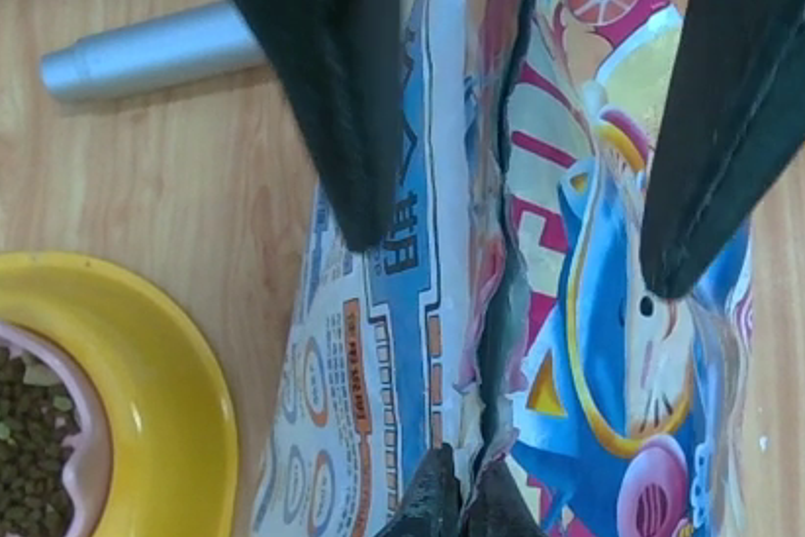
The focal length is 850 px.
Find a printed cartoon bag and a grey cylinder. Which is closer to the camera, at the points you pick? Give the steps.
Printed cartoon bag: at (535, 95), depth ≈ 15.9 cm
Grey cylinder: at (179, 48), depth ≈ 40.8 cm
Compare the depths: 15.9 < 40.8
Answer: printed cartoon bag
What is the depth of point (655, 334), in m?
0.203
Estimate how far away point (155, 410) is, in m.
0.383
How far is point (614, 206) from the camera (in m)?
0.177
